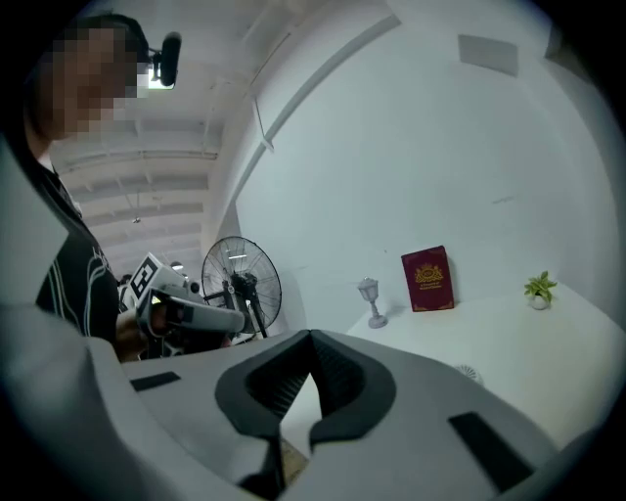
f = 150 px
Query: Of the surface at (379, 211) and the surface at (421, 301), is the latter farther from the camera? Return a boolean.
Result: False
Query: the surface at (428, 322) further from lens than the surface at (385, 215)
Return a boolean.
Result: False
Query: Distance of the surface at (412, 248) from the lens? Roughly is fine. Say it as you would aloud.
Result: Fifty centimetres
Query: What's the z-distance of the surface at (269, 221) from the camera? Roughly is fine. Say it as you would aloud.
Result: One hundred eighteen centimetres
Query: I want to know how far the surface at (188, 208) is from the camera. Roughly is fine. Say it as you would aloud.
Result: Two hundred ninety-five centimetres
